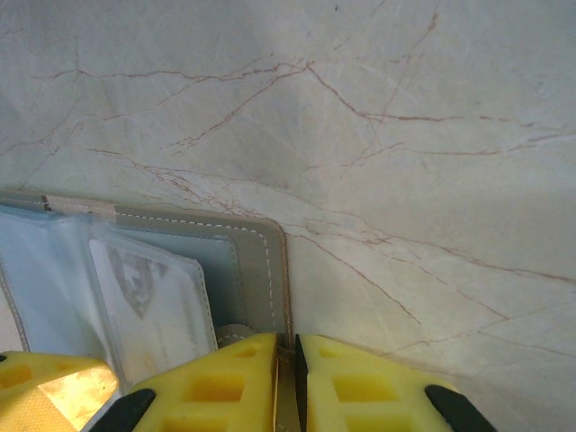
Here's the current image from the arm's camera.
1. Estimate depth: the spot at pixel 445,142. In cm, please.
The camera is 6.3 cm from the spot at pixel 445,142.
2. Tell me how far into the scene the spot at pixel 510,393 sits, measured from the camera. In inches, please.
Approximately 2.7 in.
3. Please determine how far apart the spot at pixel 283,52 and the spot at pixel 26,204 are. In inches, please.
approx 5.2 in
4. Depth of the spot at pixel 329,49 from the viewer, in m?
It's about 0.068 m away.
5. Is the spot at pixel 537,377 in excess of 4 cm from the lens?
yes
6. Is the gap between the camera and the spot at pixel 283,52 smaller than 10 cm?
yes
